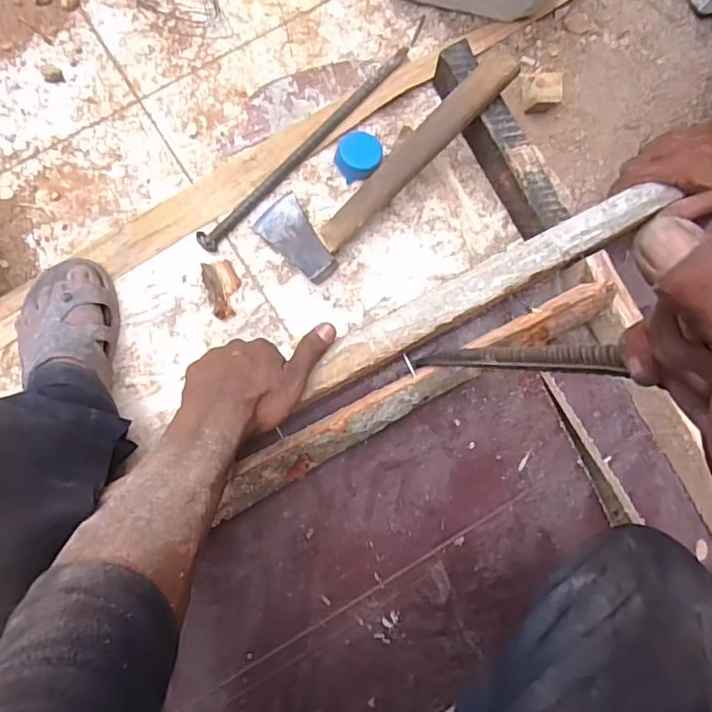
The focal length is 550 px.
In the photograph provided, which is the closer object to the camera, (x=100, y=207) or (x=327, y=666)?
(x=327, y=666)

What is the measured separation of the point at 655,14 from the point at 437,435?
0.66m

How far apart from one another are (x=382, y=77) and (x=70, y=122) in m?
0.39

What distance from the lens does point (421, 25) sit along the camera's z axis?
0.71 metres

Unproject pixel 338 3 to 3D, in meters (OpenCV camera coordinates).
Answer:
(-0.023, -0.457, 0.709)

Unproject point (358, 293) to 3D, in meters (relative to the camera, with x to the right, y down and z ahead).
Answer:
(0.003, -0.075, 0.659)

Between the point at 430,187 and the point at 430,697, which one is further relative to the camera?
the point at 430,187

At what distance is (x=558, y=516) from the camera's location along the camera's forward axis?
1.926ft

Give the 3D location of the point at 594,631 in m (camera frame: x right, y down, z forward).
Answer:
(0.165, 0.191, 0.380)

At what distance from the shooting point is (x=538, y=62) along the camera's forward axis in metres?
0.72

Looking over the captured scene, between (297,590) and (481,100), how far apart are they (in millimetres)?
556

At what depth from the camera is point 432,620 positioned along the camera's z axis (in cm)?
56.4

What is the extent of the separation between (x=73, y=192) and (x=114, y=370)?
22.1 centimetres

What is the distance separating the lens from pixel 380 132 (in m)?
0.69

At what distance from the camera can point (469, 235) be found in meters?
0.68

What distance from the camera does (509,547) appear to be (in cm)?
57.4

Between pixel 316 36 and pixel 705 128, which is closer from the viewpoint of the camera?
pixel 705 128

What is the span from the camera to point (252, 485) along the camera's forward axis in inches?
18.69

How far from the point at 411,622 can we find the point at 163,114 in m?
0.65

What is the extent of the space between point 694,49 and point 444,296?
0.56 metres

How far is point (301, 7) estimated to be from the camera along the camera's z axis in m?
0.70
